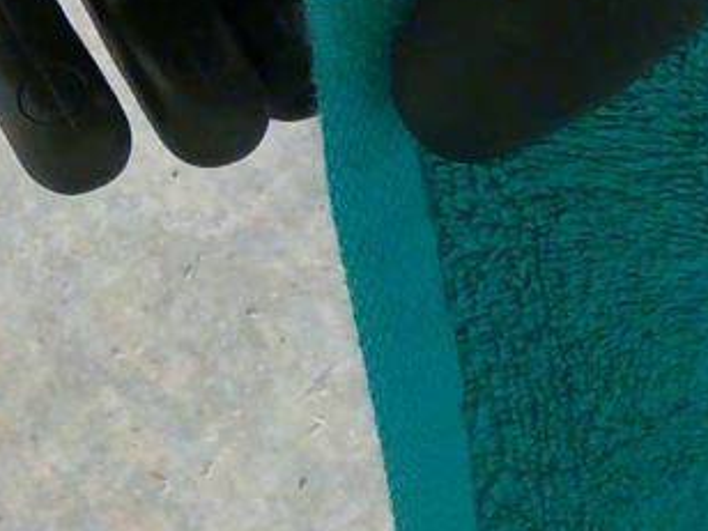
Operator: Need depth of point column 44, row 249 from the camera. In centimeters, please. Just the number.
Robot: 60.1
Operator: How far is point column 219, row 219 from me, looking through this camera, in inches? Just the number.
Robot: 24.7
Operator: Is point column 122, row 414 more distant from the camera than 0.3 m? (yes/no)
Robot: yes
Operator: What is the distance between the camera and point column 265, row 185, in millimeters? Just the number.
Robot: 635
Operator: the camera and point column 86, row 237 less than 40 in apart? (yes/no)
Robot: yes
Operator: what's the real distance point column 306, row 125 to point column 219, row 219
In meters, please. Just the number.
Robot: 0.092
